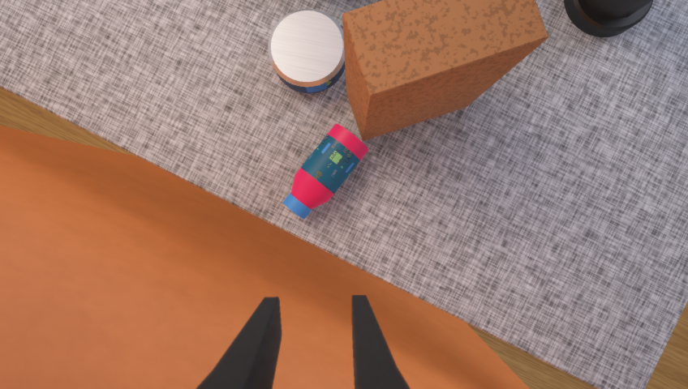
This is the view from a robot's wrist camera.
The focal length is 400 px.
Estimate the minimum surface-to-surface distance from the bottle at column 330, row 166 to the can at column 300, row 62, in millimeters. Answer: 44
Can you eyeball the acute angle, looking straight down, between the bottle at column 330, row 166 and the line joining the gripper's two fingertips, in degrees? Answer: 51
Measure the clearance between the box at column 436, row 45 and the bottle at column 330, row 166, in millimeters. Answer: 7
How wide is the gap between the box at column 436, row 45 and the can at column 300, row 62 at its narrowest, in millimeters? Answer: 16
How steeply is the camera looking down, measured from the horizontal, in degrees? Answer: 88
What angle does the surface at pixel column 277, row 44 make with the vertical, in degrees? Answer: 90
